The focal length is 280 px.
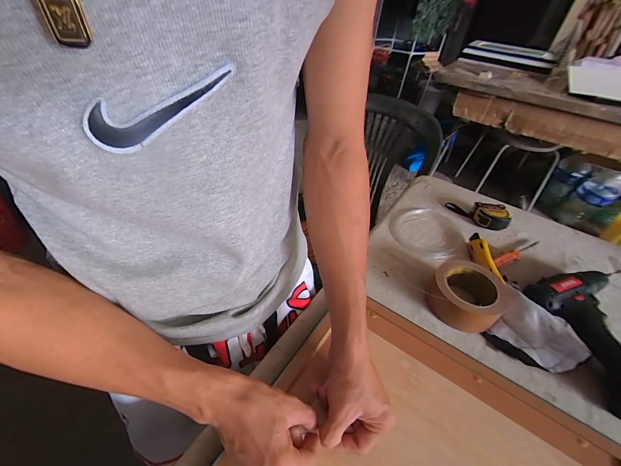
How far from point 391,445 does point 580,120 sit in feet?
6.734

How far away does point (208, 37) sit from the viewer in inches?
5.51

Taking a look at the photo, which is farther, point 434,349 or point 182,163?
point 434,349

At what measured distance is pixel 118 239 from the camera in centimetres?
24.6

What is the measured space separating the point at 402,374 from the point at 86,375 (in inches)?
13.65

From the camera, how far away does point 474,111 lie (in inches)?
70.51

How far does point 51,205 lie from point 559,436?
0.576 meters

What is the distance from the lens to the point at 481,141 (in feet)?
8.157

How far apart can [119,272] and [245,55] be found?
0.220 metres

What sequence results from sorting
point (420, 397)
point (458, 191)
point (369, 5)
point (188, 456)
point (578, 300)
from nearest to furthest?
point (369, 5)
point (188, 456)
point (420, 397)
point (578, 300)
point (458, 191)

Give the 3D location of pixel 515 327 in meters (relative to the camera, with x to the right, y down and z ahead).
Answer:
(0.313, 0.146, 0.440)

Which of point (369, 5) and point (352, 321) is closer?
point (369, 5)

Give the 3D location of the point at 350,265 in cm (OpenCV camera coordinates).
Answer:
(4.2, 3.6, 31.0)

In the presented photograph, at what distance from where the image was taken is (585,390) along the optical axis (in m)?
0.394

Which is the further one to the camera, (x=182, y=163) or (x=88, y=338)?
(x=88, y=338)

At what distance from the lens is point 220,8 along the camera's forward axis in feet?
0.443

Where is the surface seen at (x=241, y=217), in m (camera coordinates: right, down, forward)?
(-0.057, -0.013, 0.232)

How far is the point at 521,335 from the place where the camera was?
0.430 m

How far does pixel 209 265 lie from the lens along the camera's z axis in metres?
0.265

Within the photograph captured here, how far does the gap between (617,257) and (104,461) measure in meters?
1.506

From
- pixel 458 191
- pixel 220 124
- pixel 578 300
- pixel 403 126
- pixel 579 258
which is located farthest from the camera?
pixel 403 126

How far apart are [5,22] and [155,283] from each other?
200 millimetres

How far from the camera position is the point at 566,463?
1.048ft
